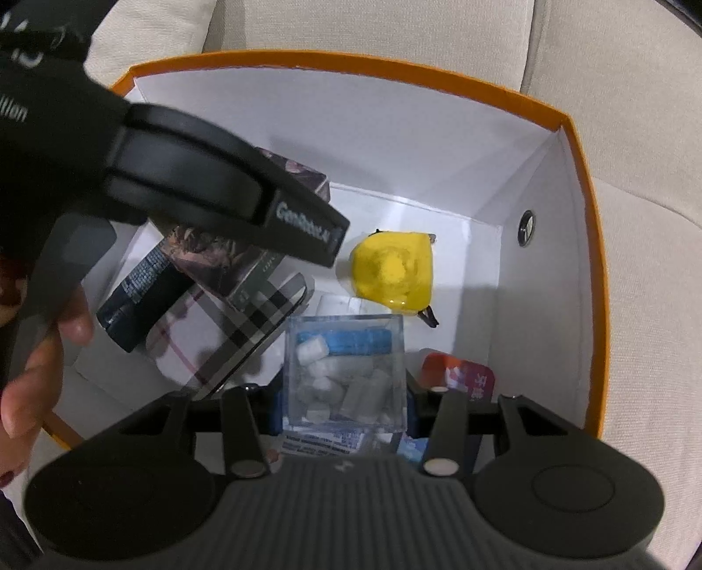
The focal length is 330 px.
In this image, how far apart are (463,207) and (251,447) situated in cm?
21.6

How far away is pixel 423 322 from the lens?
0.206 meters

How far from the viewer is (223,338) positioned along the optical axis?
180 mm

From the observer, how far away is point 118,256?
0.712ft

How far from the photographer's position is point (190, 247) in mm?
156

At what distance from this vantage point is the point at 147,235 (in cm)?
23.3

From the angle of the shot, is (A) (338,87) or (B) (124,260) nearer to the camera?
(A) (338,87)

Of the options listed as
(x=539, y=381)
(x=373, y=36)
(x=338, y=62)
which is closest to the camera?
(x=539, y=381)

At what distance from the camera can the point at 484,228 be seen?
0.749 feet

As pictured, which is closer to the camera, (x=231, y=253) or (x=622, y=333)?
(x=231, y=253)

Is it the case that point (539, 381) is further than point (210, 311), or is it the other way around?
point (210, 311)

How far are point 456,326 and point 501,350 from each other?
3.6 cm

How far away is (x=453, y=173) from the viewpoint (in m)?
0.198

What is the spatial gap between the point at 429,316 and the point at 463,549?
0.172 m

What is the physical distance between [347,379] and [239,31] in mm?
386

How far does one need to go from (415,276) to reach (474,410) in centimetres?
12.1

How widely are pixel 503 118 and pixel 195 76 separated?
0.191 meters

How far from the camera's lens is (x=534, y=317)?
14.5 cm

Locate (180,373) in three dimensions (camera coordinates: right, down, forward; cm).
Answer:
(-10.1, 4.7, 17.2)

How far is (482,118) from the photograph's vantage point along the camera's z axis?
0.151 m

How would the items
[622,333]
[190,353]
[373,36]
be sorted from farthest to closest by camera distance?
[373,36] > [622,333] > [190,353]

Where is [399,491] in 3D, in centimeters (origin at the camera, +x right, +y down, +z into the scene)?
(0.8, 3.4, 4.9)

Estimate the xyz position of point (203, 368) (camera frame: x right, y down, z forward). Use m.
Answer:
(-0.086, 0.043, 0.174)
